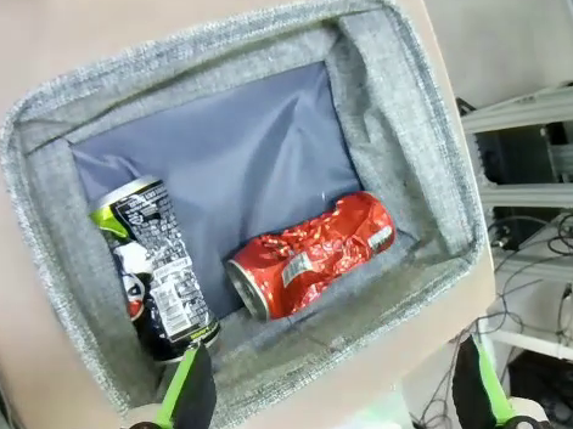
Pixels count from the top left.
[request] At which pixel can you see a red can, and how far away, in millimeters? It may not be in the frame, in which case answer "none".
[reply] x=312, y=254, 307mm
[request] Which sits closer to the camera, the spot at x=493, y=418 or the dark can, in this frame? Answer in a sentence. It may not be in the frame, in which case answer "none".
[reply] Of the spot at x=493, y=418 and the dark can, the camera is closer to the spot at x=493, y=418.
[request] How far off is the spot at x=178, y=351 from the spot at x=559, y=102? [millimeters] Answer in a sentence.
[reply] The actual distance between the spot at x=559, y=102 and the spot at x=178, y=351 is close to 1396mm.
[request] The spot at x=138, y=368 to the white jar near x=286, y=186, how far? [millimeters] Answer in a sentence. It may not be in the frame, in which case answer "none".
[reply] none
